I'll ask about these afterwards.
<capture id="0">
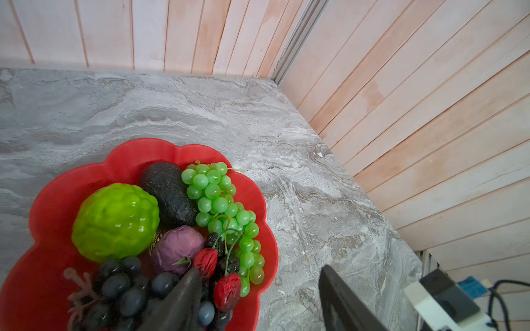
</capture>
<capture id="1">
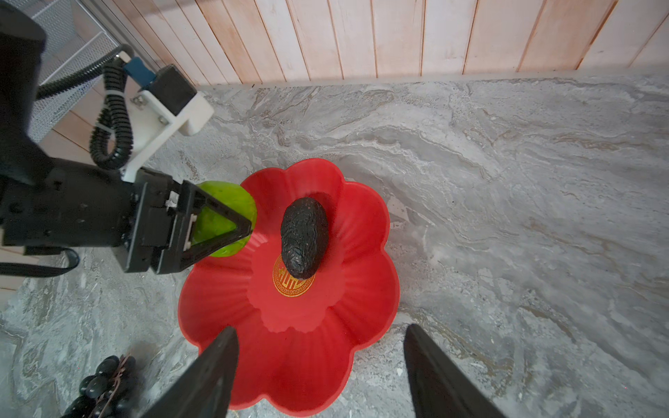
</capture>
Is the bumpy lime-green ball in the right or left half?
left
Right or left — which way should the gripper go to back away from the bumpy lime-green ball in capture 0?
right
